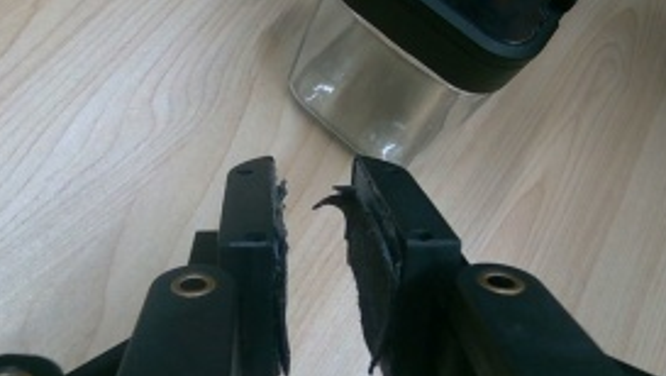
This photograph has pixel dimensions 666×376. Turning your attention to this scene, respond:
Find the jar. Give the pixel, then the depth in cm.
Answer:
[423,32], 17.0 cm

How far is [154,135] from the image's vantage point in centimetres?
21.4

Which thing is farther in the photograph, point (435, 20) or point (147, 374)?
point (435, 20)

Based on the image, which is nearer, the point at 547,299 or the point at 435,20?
the point at 547,299

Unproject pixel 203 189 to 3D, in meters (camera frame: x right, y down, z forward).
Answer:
(-0.053, 0.001, 0.211)

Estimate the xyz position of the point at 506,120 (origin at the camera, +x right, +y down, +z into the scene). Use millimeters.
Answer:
(85, -33, 277)

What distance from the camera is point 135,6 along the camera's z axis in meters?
0.238

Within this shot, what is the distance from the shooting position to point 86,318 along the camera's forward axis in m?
0.176

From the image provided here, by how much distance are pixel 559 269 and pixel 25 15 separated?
0.856ft

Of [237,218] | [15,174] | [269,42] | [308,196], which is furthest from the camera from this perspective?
[269,42]

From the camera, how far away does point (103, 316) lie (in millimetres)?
178

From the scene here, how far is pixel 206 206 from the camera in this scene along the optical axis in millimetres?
208

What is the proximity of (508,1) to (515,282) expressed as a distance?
123mm

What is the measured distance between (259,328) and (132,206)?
0.447 ft

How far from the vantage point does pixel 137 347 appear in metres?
0.060

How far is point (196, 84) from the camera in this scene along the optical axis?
23.0 cm

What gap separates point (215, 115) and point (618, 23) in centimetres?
25.5

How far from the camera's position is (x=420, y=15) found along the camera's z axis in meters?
0.167
